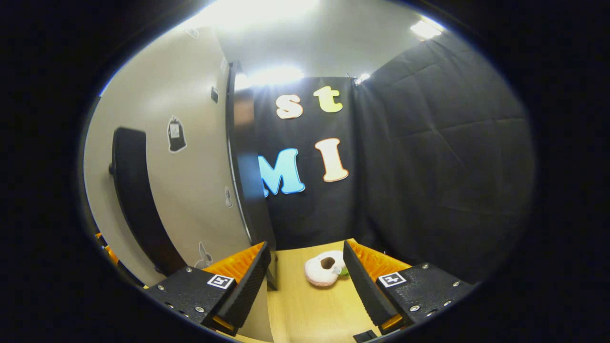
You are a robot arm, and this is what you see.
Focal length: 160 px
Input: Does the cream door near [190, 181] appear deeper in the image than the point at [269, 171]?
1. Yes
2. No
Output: 2.
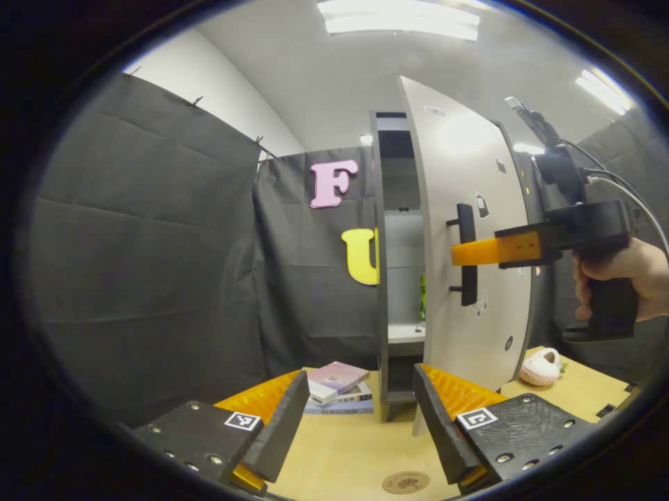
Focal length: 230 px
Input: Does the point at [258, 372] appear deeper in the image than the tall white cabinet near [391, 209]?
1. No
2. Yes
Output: 2.
